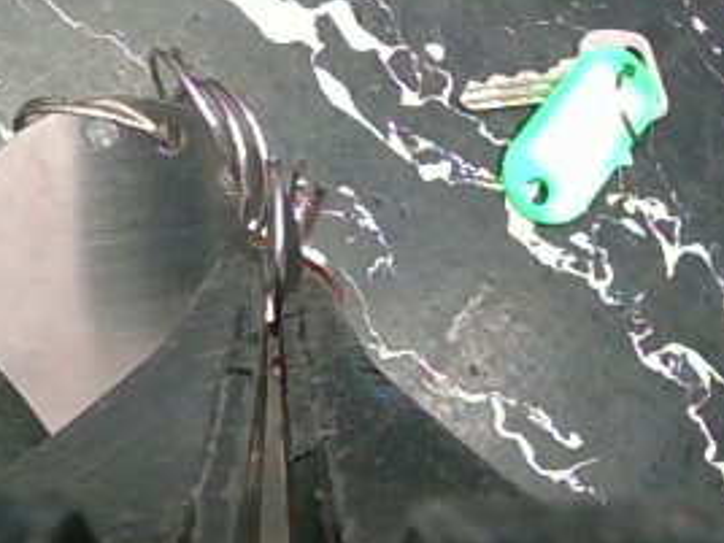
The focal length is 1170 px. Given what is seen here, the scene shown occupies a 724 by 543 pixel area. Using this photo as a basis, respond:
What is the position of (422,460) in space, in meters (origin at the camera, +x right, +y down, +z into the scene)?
(0.004, 0.013, 0.086)

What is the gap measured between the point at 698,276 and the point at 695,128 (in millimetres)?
37

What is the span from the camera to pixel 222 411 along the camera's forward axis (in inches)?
3.74

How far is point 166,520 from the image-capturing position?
7.1cm

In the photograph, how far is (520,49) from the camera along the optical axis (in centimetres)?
27.0

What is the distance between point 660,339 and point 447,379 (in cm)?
5.3

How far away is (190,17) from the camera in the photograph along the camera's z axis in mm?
244

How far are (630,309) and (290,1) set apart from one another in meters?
0.102

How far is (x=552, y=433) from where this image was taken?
25.2 cm

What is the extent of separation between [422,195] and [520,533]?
0.221 meters

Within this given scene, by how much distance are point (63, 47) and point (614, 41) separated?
130 mm

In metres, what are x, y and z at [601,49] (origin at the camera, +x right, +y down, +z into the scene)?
(0.056, -0.052, 0.274)

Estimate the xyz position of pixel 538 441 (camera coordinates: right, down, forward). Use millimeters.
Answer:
(36, 35, 251)

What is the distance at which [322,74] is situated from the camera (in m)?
0.252

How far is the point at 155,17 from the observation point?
0.241m

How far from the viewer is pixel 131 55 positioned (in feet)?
0.779

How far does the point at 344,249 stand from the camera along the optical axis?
24.5cm

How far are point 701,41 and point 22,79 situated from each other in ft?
0.539
